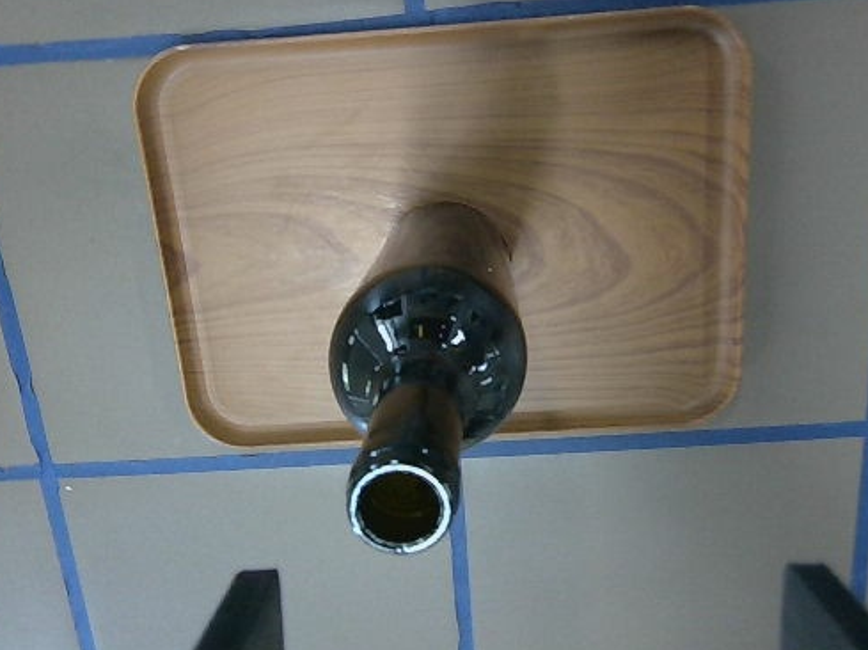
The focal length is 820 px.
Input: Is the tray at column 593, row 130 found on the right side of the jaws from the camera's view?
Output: yep
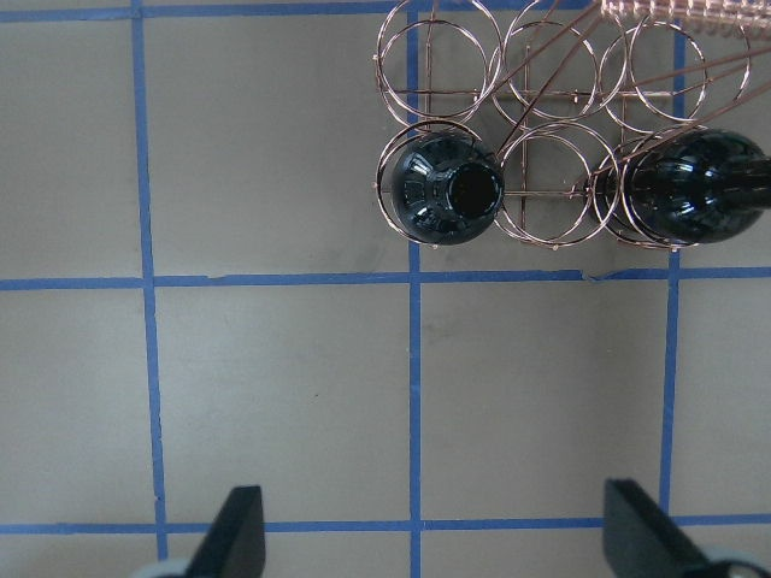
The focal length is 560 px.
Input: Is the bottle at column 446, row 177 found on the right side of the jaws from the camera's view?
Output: yep
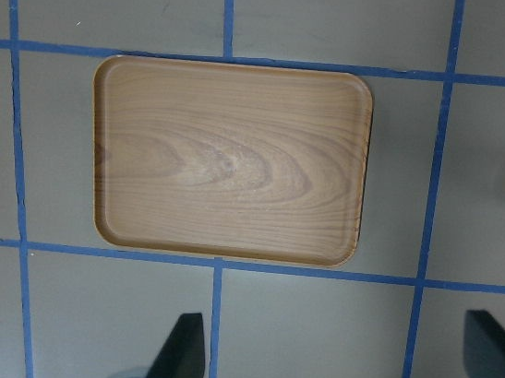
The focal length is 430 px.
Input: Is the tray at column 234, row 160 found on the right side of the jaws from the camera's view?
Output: nope
